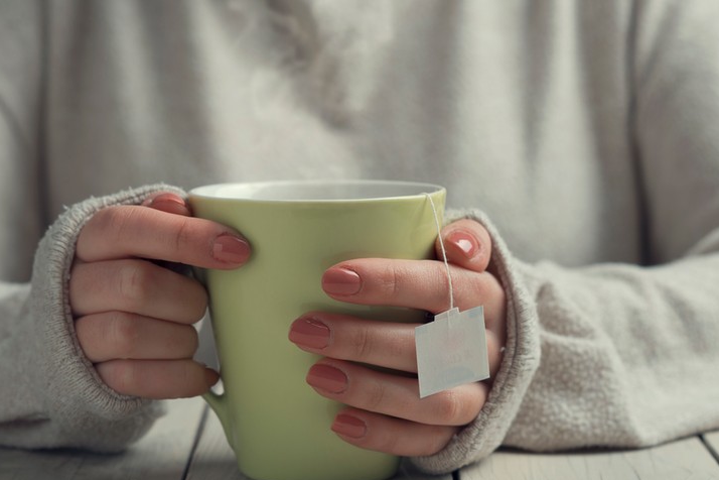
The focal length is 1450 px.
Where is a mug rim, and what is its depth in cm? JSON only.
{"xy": [315, 184], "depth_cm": 56.7}
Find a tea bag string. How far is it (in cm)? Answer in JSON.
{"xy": [442, 252], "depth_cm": 52.4}
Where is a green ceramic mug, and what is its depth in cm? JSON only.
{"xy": [289, 292], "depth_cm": 50.9}
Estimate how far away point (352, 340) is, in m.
0.504
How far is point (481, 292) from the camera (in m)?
0.531
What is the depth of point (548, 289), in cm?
60.1
